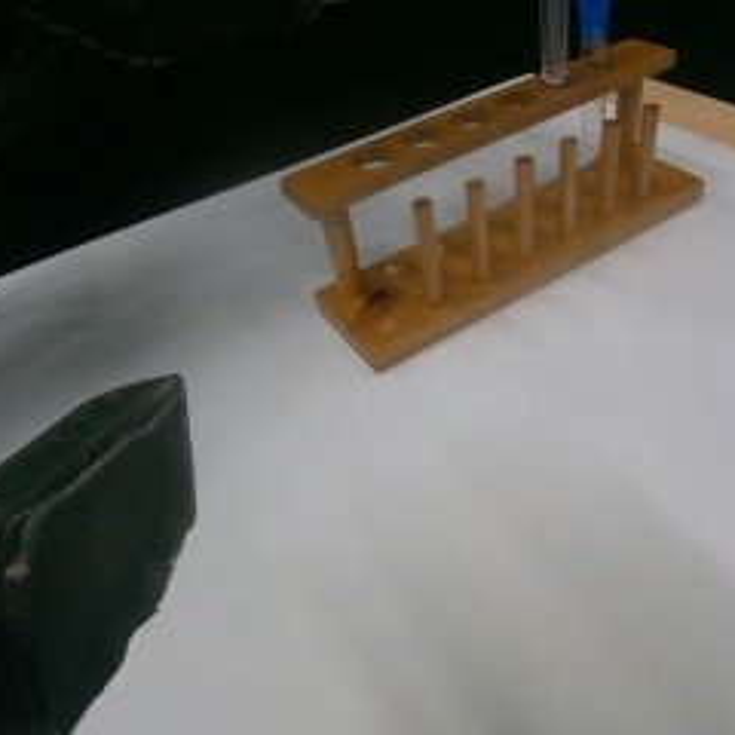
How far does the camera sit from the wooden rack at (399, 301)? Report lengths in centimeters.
35.4 centimeters

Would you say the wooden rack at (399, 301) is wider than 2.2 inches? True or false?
true

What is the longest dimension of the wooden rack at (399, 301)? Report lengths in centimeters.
19.5 centimeters

